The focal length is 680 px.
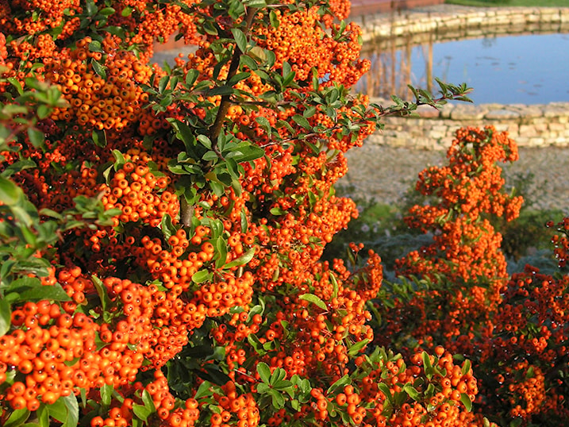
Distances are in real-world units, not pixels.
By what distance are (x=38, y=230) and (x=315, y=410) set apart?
3.32 feet

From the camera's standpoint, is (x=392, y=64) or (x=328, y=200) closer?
(x=328, y=200)

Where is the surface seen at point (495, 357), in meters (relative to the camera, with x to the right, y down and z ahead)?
(0.87, 0.59, 2.76)

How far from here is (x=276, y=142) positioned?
6.57ft

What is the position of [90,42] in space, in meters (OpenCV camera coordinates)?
(-0.61, -0.54, 2.14)

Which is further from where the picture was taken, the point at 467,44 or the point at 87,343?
the point at 467,44

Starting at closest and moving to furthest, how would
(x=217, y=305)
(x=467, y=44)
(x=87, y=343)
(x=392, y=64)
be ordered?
(x=87, y=343) → (x=217, y=305) → (x=392, y=64) → (x=467, y=44)

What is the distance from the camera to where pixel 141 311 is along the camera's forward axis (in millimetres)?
1538

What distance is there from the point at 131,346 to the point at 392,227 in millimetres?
4567

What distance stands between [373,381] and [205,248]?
0.61m

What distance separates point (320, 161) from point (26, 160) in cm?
99

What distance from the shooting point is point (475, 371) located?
109 inches

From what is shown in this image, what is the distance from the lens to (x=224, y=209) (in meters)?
2.03

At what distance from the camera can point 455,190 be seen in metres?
3.49

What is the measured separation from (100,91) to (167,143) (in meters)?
0.22

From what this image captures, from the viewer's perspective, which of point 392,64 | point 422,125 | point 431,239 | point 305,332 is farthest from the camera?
point 392,64

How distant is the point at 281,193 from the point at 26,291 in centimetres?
116

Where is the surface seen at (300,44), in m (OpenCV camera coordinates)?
(0.06, -0.59, 2.33)

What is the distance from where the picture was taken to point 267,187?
87.5 inches

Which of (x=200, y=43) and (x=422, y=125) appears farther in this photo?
(x=422, y=125)

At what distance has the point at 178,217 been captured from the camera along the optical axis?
1.82 metres

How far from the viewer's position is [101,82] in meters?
1.83

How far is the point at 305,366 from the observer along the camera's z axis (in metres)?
2.01
